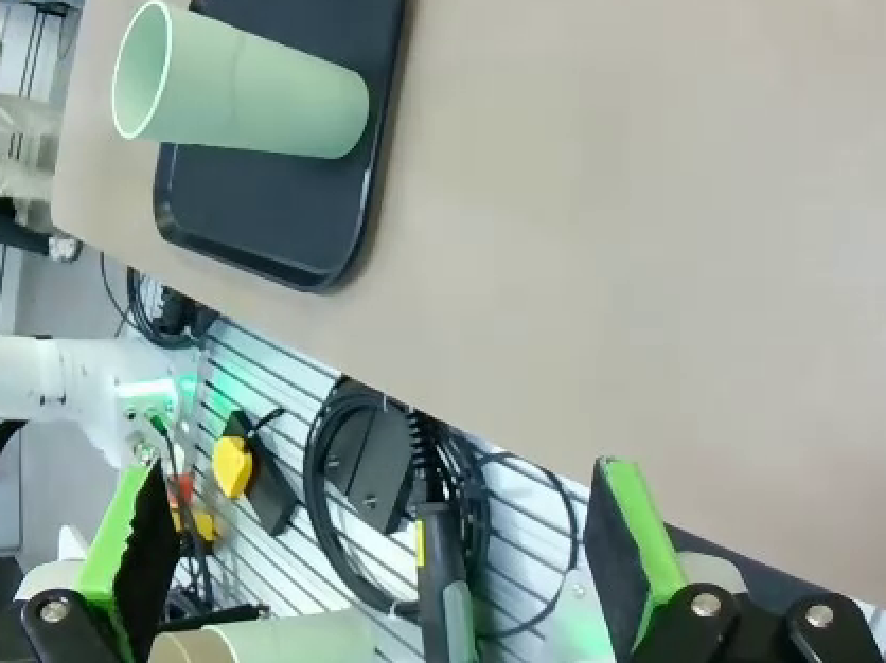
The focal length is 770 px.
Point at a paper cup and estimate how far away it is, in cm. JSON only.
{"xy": [196, 79], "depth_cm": 43.1}
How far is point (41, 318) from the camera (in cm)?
392.0
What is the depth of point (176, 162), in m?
0.76
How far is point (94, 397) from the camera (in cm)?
94.9
